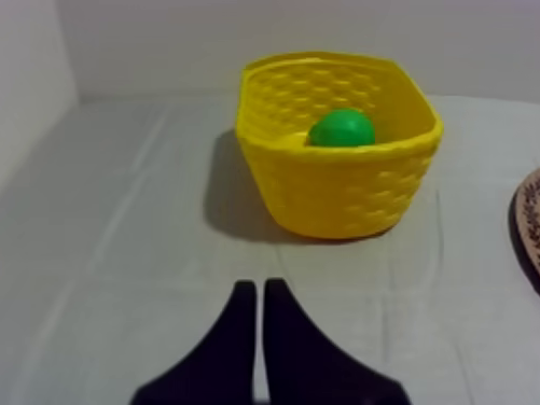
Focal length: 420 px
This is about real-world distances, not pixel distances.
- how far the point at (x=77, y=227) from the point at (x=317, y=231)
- Around 26.4cm
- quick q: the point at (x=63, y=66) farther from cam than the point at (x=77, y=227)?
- Yes
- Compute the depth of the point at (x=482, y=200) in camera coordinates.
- Around 44.4cm
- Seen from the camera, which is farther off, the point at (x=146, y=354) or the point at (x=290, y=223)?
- The point at (x=290, y=223)
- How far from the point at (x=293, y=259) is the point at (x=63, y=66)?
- Around 53.1cm
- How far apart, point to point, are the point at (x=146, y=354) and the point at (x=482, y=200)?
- Around 39.4cm
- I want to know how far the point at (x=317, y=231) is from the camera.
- Around 38.6cm
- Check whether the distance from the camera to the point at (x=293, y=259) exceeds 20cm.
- Yes
